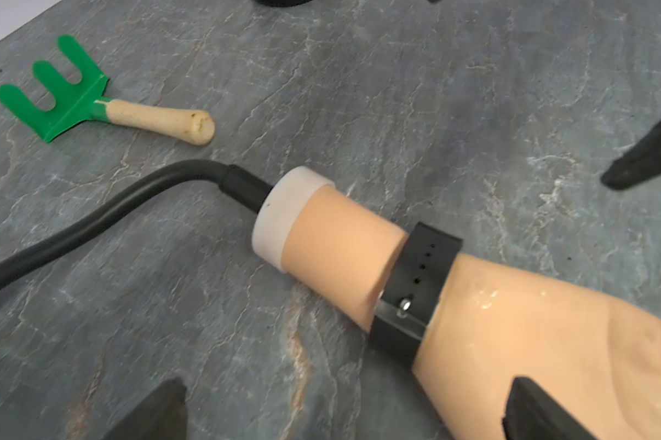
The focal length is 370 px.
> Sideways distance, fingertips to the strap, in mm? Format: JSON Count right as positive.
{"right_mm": 26}
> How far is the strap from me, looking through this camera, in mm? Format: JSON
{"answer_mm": 139}
